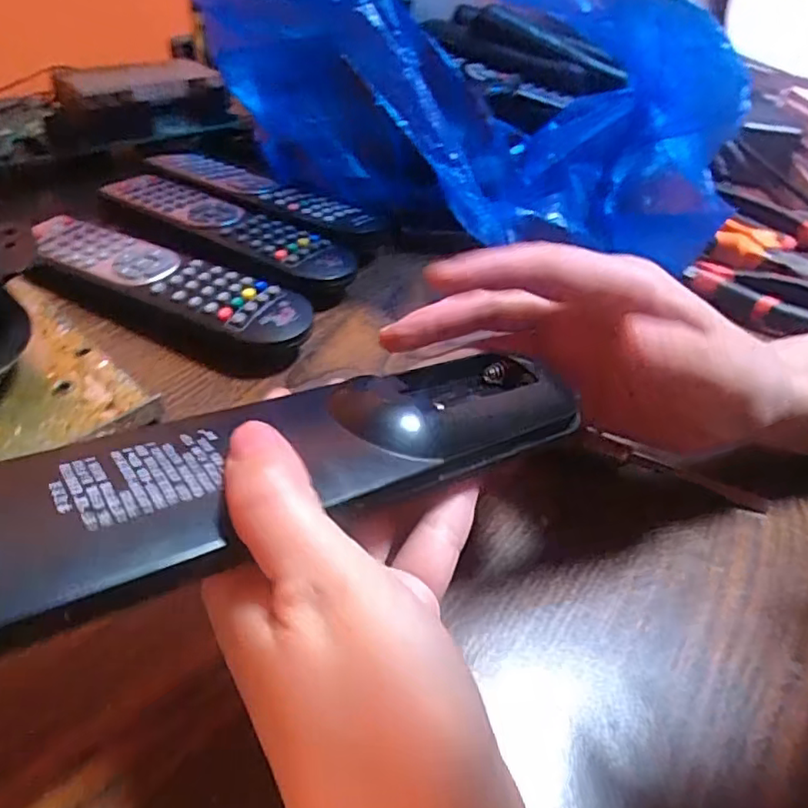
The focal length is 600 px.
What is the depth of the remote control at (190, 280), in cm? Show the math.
Edge pixels: (35, 241), (308, 334)
Physical span across the view ≈ 15.8 cm
Span in pixels = sqrt((308 - 35)^2 + (334 - 241)^2) = 288 px
Depth = focal length * physical span / span in pixels = 600 * 15.8 / 288 = 32.9 cm
